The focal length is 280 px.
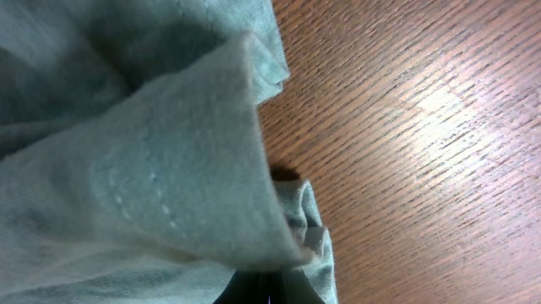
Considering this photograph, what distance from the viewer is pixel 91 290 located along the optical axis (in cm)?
10.1

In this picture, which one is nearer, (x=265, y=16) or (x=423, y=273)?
(x=265, y=16)

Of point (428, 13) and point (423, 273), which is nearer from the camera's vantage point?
point (428, 13)

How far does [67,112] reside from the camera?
0.251 feet

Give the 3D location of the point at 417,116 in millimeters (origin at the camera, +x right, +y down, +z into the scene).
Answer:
(44, -10, 81)

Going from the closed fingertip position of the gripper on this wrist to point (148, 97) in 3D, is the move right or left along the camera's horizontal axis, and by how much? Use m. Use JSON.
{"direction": "left", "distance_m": 0.032}

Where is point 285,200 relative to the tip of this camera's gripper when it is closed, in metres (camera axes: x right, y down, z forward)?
(0.006, -0.019, -0.009)

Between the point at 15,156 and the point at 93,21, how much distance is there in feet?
0.147

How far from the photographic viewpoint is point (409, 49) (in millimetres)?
73

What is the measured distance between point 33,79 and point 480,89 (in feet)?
0.408

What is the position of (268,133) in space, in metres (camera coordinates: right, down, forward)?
(0.000, -0.005, 0.081)

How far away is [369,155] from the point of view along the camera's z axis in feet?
0.279

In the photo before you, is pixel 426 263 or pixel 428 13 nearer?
pixel 428 13

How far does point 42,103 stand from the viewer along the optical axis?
7.6cm

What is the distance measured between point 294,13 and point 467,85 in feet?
0.175

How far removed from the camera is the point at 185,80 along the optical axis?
0.231ft

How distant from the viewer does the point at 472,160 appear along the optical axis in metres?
0.087

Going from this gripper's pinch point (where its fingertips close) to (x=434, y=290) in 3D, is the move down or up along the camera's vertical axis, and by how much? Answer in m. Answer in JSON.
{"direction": "down", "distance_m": 0.022}

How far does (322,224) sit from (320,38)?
60 mm

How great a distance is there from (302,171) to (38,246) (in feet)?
0.274

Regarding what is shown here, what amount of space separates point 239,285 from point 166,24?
0.065m

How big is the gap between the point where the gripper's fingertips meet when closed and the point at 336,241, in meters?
0.025

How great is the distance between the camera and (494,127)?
83 millimetres

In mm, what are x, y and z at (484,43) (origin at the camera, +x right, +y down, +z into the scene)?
(58, -29, 73)

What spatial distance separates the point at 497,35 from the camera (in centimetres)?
7.2
